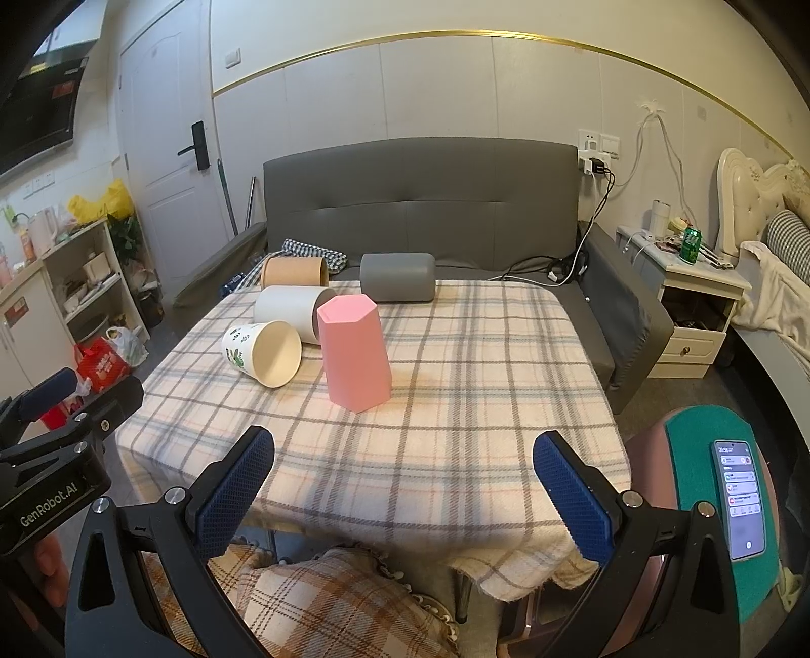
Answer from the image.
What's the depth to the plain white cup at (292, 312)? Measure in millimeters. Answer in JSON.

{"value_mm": 344}

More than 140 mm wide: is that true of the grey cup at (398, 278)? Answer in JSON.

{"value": false}

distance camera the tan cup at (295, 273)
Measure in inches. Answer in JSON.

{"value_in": 16.3}

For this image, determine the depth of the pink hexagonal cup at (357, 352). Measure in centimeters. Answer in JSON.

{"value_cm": 26.0}

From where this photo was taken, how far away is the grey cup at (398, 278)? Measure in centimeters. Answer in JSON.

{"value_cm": 41.9}

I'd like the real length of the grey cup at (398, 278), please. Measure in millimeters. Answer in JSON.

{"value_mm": 104}

